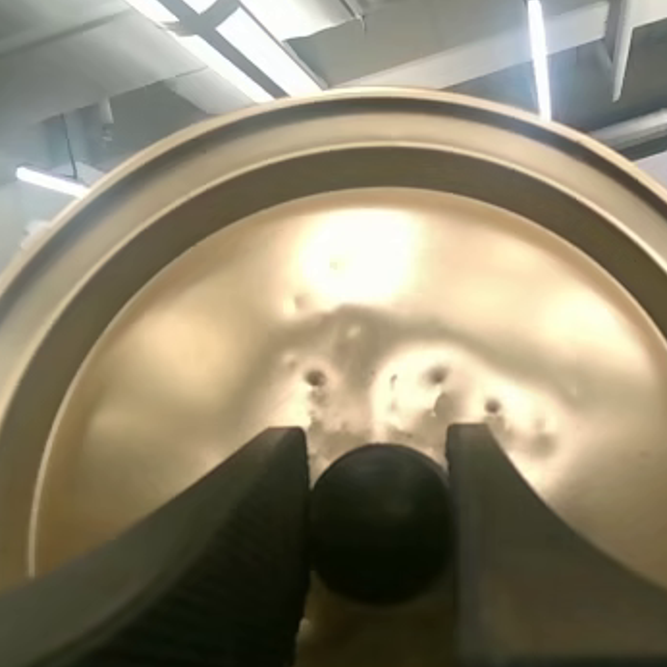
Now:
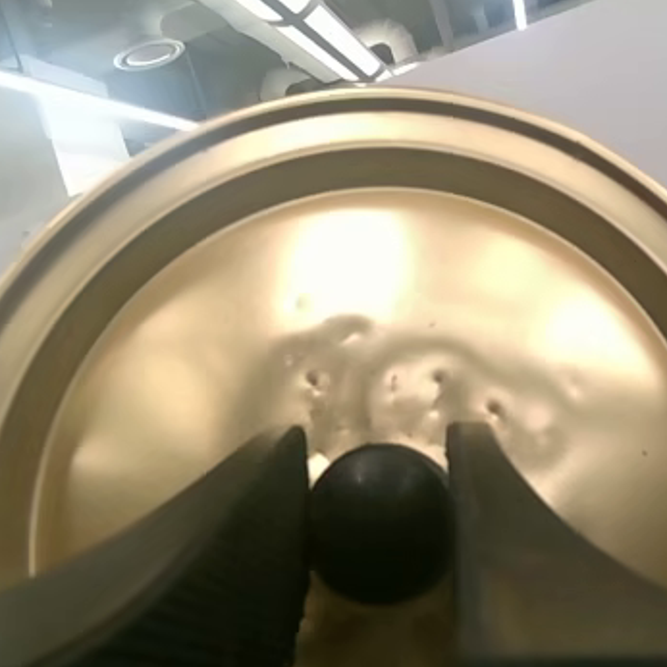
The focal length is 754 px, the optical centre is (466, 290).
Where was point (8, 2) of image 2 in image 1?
[73, 118]
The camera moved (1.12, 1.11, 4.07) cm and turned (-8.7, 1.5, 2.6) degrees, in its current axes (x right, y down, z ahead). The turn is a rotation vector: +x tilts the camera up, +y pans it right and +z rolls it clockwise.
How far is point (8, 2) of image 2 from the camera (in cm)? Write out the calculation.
Match in image 1: (73, 118)
Lens distortion: too large to triangulate
Depth ≈ 301.3 cm
